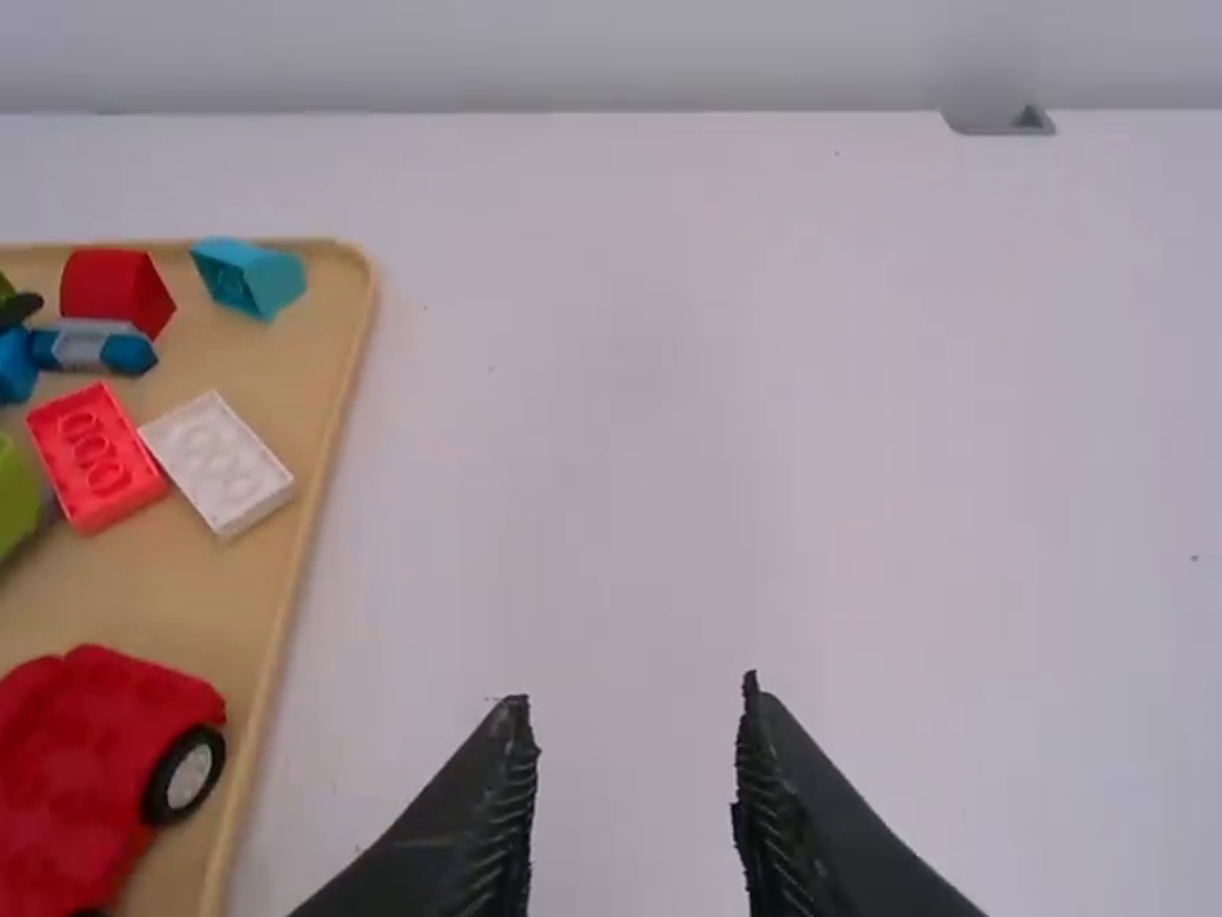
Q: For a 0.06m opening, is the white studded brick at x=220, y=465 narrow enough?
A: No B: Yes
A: B
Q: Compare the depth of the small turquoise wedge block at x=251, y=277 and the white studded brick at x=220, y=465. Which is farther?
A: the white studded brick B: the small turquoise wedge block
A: B
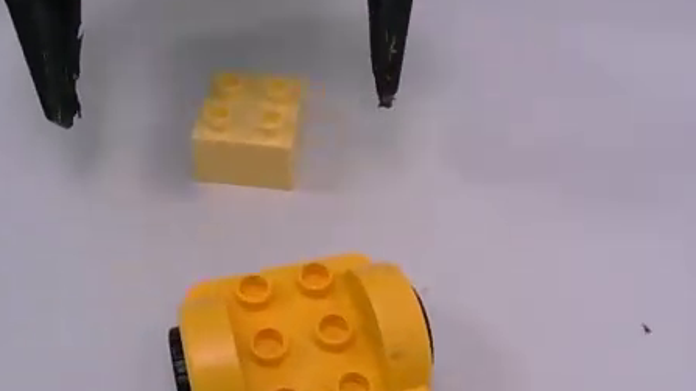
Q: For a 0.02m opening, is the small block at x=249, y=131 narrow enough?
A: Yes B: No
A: B
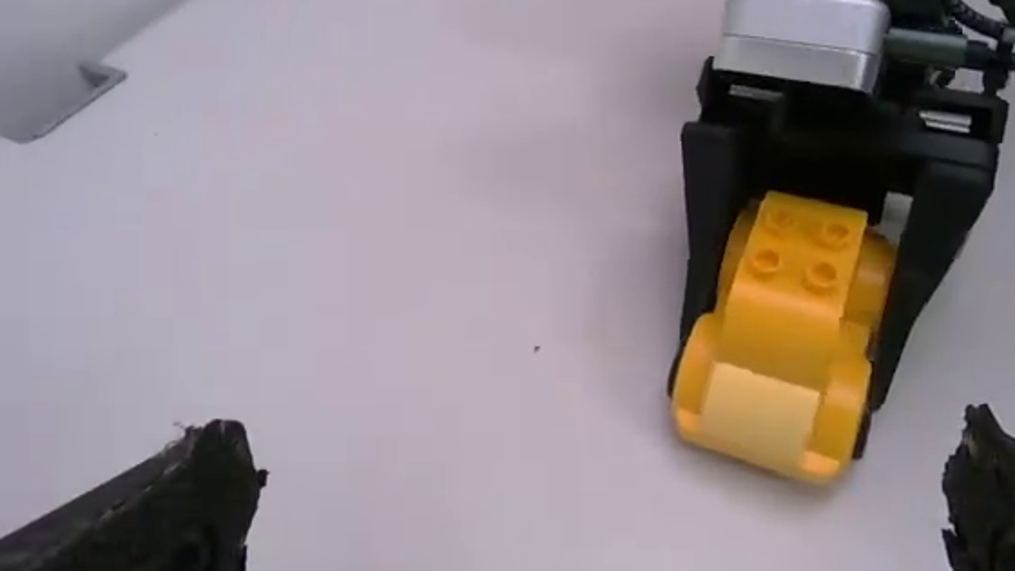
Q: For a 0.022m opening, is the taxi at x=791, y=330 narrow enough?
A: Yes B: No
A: B
